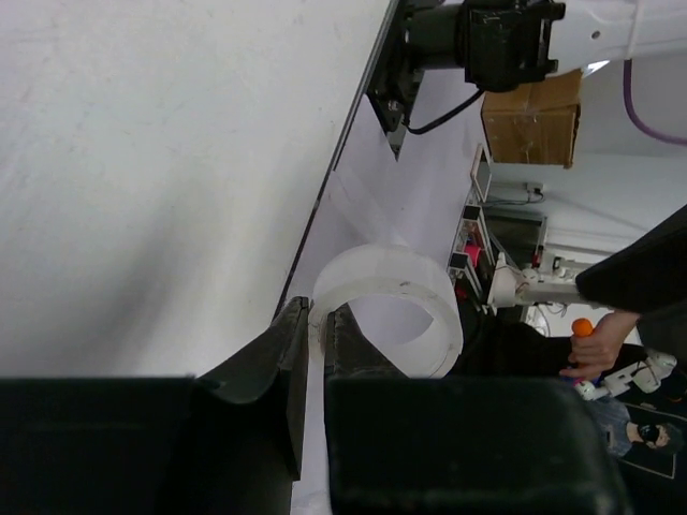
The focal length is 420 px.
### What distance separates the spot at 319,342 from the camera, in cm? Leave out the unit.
13.3

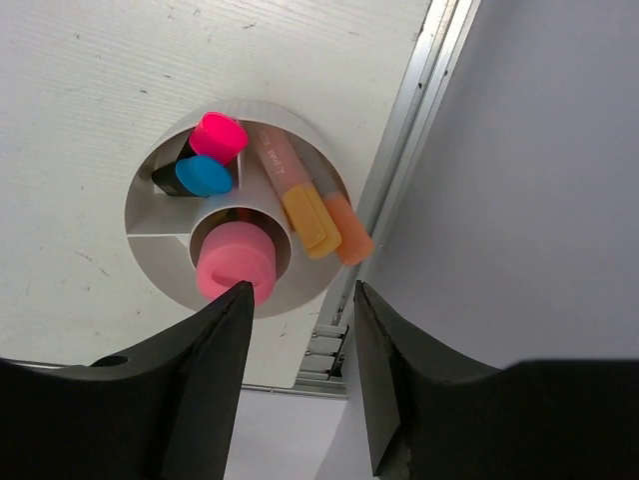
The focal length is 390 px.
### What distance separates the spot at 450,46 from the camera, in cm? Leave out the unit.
32.1

